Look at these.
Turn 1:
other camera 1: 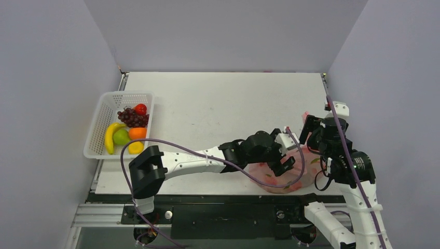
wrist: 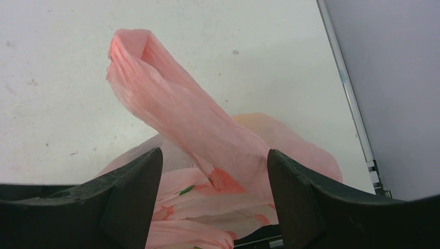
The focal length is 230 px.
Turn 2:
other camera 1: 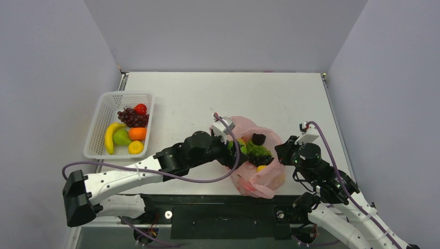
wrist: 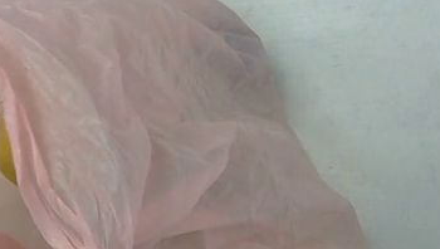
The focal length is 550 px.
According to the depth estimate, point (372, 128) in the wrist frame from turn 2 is 35.0 cm from the camera.
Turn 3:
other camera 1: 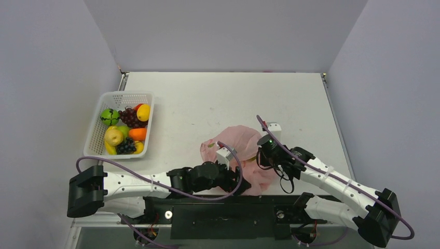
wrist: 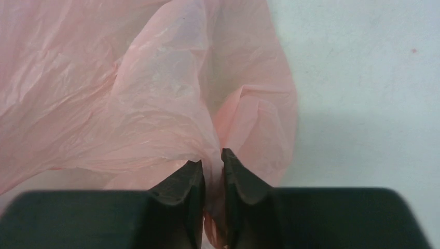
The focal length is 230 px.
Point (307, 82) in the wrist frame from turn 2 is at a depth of 36.8 cm.
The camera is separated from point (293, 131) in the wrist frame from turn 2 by 35.3 cm.
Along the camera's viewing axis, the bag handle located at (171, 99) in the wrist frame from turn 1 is 13.5 cm out.
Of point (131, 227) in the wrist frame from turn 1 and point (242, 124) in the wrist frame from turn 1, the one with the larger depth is point (242, 124) in the wrist frame from turn 1.
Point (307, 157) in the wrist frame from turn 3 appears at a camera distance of 24.9 cm.
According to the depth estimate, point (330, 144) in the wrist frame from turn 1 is 40.6 cm from the camera.
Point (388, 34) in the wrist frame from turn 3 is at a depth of 22.3 cm.
